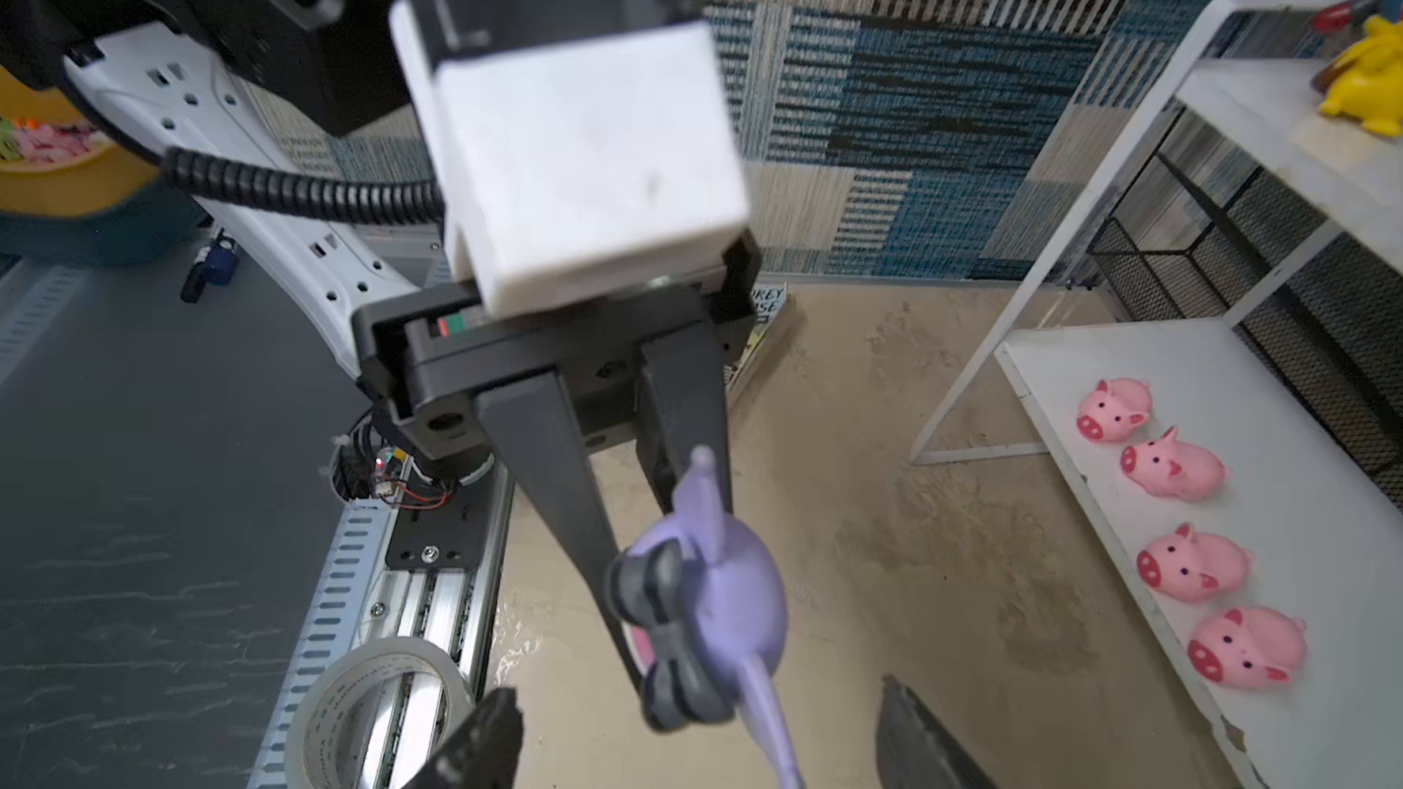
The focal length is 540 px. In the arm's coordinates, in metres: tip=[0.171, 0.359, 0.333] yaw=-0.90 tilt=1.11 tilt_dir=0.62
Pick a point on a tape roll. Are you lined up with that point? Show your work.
Tape roll: at (384, 658)
Where the gripper would land, going straight down: (694, 725)
Offset right in the image ≈ -0.176 m
Offset up in the image ≈ 0.078 m
Image right, in the arm's axes = (cos(yaw), sin(yaw)) = (cos(-0.90), sin(-0.90)) = (0.622, -0.783)
Image up, in the arm's axes = (-sin(yaw), cos(yaw)) = (0.783, 0.622)
Move = offset right * image right + offset up * image up = -0.176 * (0.622, -0.783) + 0.078 * (0.783, 0.622) = (-0.048, 0.186) m
New position = tip + move = (0.171, 0.359) + (-0.048, 0.186) = (0.123, 0.545) m
Distance to move = sqrt((-0.048)^2 + 0.186^2) = 0.192 m
Lined up (within 0.02 m)? 0.192 >= 0.02, so no
